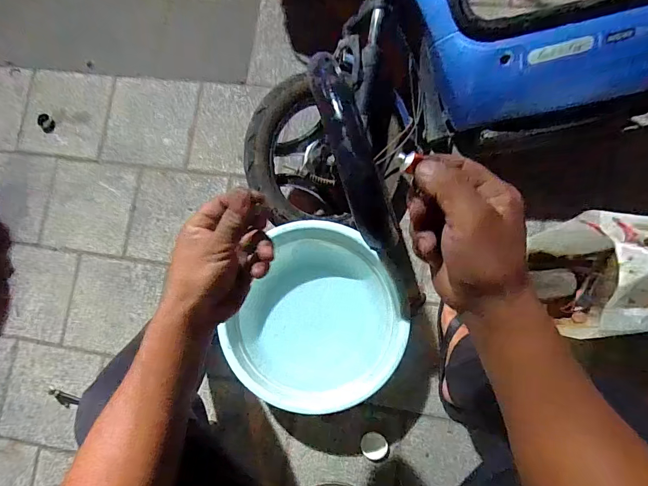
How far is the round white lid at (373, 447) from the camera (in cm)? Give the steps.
Edge pixels: (374, 431), (374, 462)
Physical span ≈ 7.1 cm
Span in the image = 462 − 431 = 31 px
Focal length ≈ 360 px
Distance from the camera = focal length × physical span ÷ span in the image = 360 × 7.1 ÷ 31 = 82.5 cm
